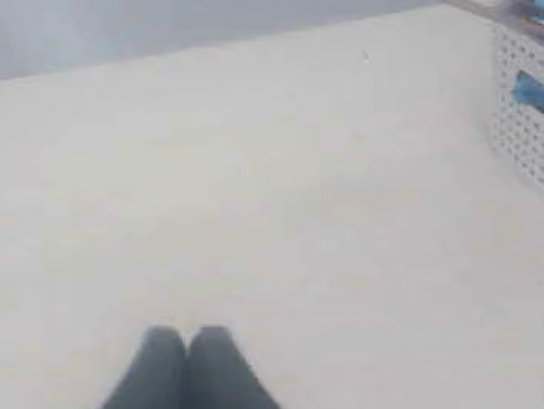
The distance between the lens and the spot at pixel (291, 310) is 15.6 in.
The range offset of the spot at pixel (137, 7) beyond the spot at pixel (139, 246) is 9.0 in.
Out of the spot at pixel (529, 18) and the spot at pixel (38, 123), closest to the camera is the spot at pixel (529, 18).
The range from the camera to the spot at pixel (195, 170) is 19.9 in.
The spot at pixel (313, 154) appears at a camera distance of 20.1 in.
